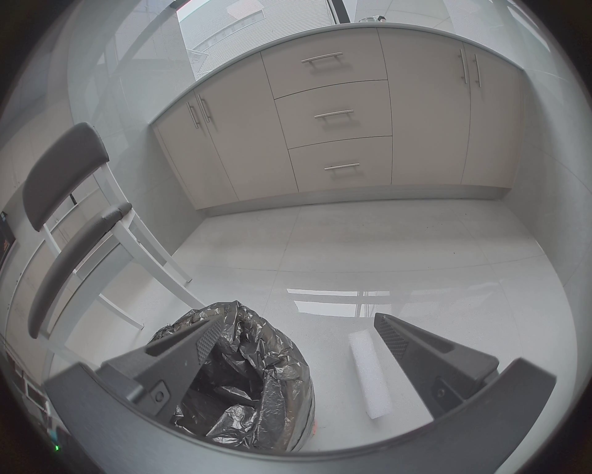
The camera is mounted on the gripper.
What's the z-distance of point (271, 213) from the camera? Close to 93.2 cm.
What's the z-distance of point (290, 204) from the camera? Close to 92.9 cm.
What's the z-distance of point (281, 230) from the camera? Close to 77.7 cm.
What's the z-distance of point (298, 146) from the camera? Close to 63.7 cm.
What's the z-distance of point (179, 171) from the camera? Close to 84.3 cm.
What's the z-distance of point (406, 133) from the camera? Close to 48.1 cm.
